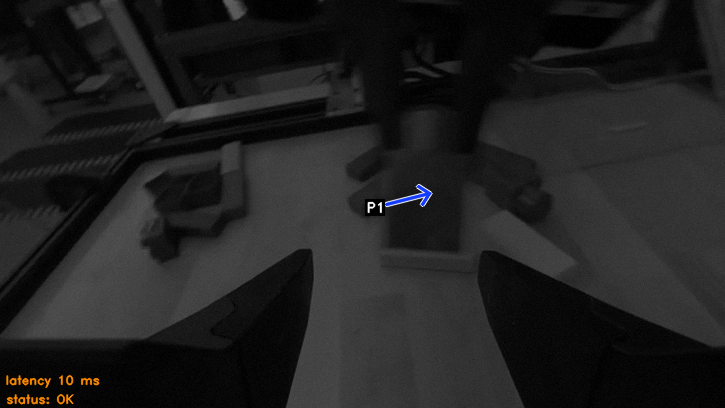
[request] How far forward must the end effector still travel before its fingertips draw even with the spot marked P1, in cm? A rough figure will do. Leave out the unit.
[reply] 3
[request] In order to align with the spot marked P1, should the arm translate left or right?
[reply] right
